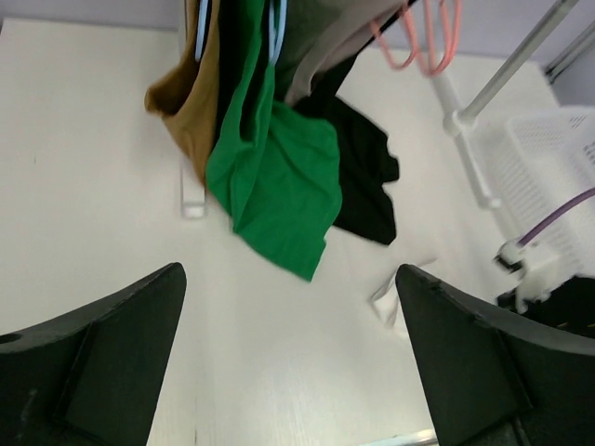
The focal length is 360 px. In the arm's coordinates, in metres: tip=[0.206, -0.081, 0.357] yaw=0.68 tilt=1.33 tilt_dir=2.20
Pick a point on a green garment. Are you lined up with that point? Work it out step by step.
Green garment: at (273, 162)
Going straight down, the gripper lands at: (237, 361)
Offset right in the image ≈ 0.025 m
Offset up in the image ≈ 0.265 m
Image right, in the arm's axes = (cos(yaw), sin(yaw)) = (cos(0.68), sin(0.68)) = (0.778, 0.629)
Image up, in the arm's axes = (-sin(yaw), cos(yaw)) = (-0.629, 0.778)
Move = offset right × image right + offset up × image up = 0.025 × (0.778, 0.629) + 0.265 × (-0.629, 0.778) = (-0.147, 0.222) m
Goal = tip + move = (0.206, -0.081) + (-0.147, 0.222) = (0.059, 0.141) m
Length of the move = √((-0.147)² + 0.222²) = 0.266 m
Lined up (within 0.02 m)? 0.266 ≥ 0.02, so no
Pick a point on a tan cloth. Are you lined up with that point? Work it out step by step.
Tan cloth: at (184, 97)
Going straight down, the gripper lands at: (237, 361)
Offset right in the image ≈ -0.091 m
Offset up in the image ≈ 0.251 m
Image right, in the arm's axes = (cos(yaw), sin(yaw)) = (cos(0.68), sin(0.68)) = (0.778, 0.629)
Image up, in the arm's axes = (-sin(yaw), cos(yaw)) = (-0.629, 0.778)
Move = offset right × image right + offset up × image up = -0.091 × (0.778, 0.629) + 0.251 × (-0.629, 0.778) = (-0.229, 0.138) m
Goal = tip + move = (0.206, -0.081) + (-0.229, 0.138) = (-0.023, 0.057) m
Length of the move = √((-0.229)² + 0.138²) = 0.267 m
Lined up (within 0.02 m)? 0.267 ≥ 0.02, so no
